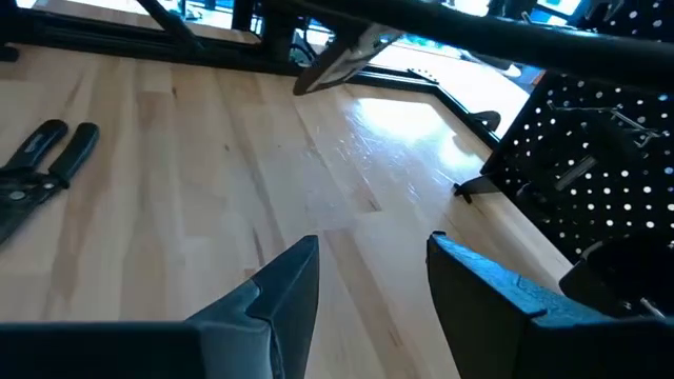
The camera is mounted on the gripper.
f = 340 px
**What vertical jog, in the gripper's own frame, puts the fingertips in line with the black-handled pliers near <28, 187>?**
down: 4.1cm

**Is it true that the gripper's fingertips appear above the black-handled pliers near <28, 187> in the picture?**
no

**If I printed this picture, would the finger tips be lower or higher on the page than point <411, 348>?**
higher

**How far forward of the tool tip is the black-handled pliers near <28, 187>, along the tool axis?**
16.6cm

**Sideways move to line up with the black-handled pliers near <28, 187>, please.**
left: 27.2cm

